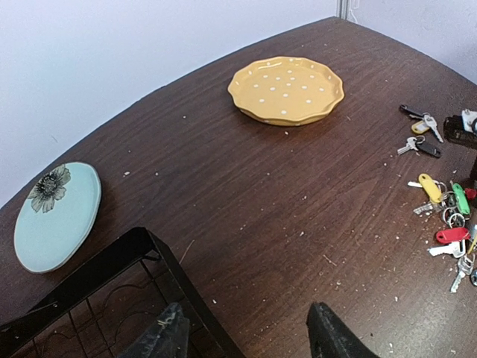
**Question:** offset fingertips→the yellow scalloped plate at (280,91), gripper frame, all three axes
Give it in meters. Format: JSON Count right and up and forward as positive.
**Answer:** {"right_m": 0.053, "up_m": 0.063, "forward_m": 0.378}

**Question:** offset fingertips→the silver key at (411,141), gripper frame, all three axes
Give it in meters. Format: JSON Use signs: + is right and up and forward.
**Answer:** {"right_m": 0.252, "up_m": 0.013, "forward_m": 0.267}

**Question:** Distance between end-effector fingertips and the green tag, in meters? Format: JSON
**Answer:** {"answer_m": 0.331}

